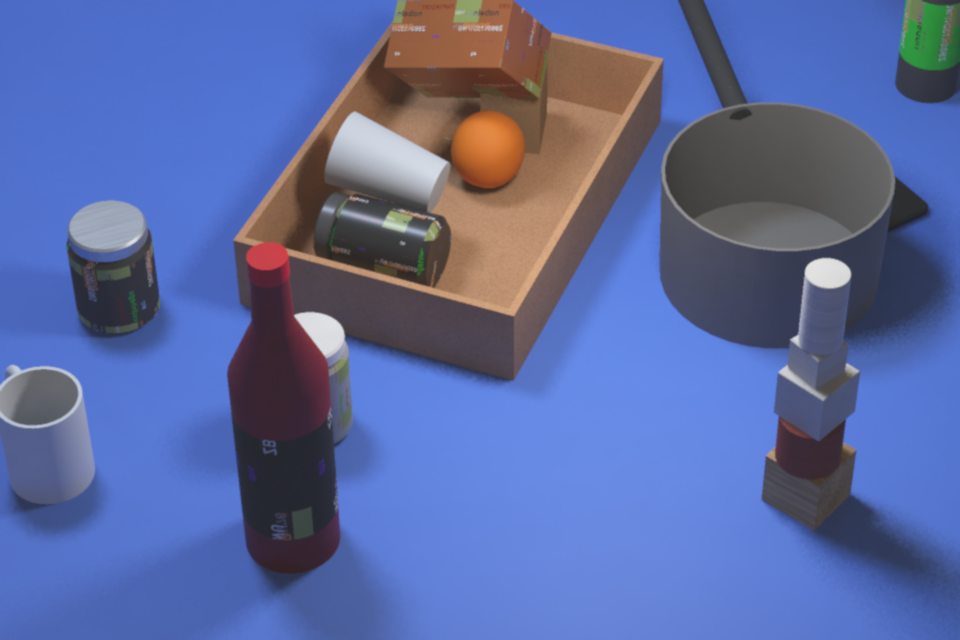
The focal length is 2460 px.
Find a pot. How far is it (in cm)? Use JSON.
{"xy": [766, 202], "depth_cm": 225.4}
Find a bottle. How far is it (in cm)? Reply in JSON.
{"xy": [282, 427], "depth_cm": 182.4}
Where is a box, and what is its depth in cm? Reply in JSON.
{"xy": [468, 48], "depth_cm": 220.8}
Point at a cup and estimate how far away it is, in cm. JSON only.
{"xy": [385, 165], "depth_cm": 214.6}
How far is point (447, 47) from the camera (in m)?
2.219
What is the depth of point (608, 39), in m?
2.446
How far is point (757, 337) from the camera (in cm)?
211.2
